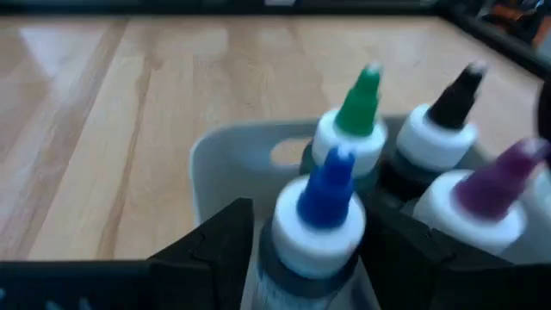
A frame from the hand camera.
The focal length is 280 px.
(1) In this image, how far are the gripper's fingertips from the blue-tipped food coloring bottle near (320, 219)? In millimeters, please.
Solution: 34 millimeters
